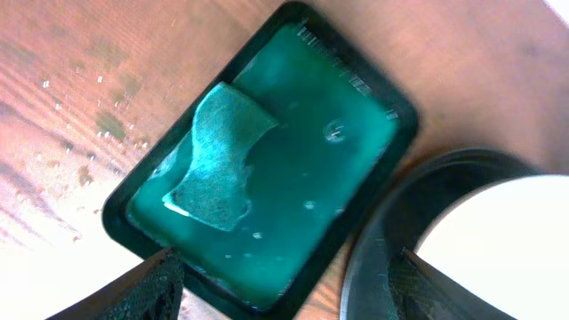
- Alignment to the black tray at (384, 92), two components please: lateral and vertical. [centimeters] Roughly is fine.
- Shift it 10 centimeters right and 0 centimeters up.
- Along the approach axis only, how far from the fingertips to the black tray at (384, 92) (centimeters)? Roughly is fine.
- 24 centimeters in the pointing direction.
- Quick check: fingertips to the sponge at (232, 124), along the approach axis, how far (centimeters)? Roughly is fine.
- 18 centimeters more.
